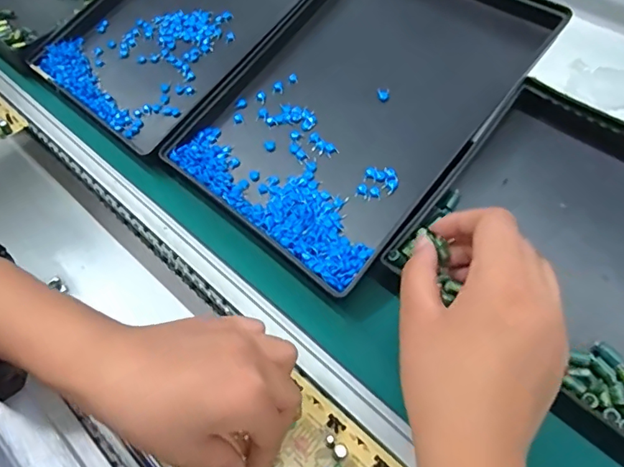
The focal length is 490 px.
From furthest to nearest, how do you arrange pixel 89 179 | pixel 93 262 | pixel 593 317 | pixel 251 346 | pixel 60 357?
pixel 93 262 → pixel 89 179 → pixel 593 317 → pixel 251 346 → pixel 60 357

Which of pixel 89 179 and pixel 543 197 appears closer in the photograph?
pixel 543 197

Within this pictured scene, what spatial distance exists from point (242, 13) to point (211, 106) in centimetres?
11.8

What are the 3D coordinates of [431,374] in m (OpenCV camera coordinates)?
(0.051, 0.061, 0.235)

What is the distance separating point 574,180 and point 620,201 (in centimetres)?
3.0

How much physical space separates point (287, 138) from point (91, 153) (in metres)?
0.18

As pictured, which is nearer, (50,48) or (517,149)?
(517,149)

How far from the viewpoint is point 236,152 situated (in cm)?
41.2

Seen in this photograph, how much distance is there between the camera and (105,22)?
0.47m

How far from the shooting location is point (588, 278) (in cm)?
35.5

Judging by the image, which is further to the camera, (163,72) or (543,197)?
(163,72)

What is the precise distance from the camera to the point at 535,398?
230 millimetres

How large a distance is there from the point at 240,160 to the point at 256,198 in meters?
0.04

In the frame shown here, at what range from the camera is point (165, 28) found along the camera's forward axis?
46.3 cm

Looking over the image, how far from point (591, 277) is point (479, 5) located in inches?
9.21

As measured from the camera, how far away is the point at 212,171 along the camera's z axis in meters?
0.40

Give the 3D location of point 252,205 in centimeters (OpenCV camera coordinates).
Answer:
(-4.8, -2.3, 38.5)

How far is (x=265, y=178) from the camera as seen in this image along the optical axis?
39.7cm

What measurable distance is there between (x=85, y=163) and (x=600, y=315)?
41.0 cm

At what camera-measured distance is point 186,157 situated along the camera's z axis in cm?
39.9

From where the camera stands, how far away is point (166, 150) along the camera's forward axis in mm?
393

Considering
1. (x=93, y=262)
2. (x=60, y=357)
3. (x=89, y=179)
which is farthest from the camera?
(x=93, y=262)

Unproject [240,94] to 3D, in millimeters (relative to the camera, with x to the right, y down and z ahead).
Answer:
(-65, -125, 426)
